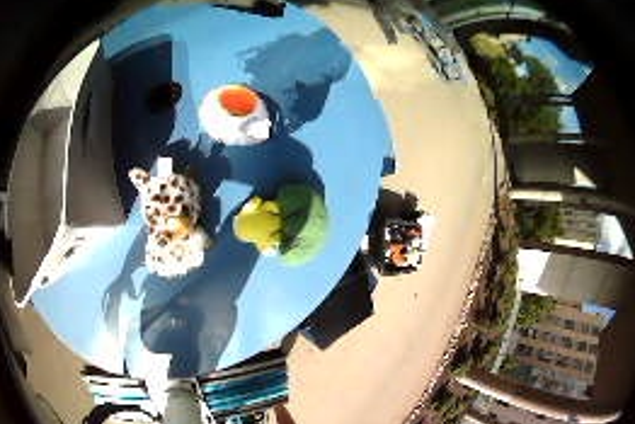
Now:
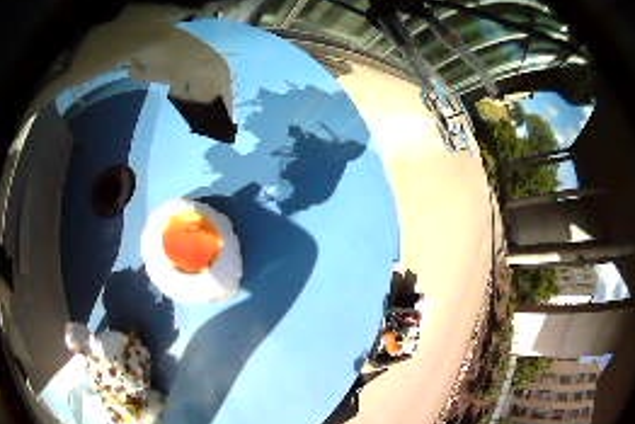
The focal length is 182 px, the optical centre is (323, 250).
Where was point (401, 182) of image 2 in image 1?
[393, 108]
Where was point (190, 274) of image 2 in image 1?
[238, 117]
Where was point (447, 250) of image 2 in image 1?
[446, 175]
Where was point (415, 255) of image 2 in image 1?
[414, 178]
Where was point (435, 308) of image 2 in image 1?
[438, 230]
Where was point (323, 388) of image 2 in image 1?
[338, 236]
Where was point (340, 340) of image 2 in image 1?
[346, 193]
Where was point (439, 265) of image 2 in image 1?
[439, 189]
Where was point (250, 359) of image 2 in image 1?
hidden
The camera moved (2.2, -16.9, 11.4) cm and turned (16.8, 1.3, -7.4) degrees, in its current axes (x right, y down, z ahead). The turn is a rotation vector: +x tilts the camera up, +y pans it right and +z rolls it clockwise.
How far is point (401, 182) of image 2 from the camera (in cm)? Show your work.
Same point in image 1: (393, 108)
Lens distortion: too large to triangulate
Depth ≈ 184.1 cm
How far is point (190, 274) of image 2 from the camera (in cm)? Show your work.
Same point in image 1: (238, 117)
Lens distortion: too large to triangulate
Depth ≈ 15.4 cm
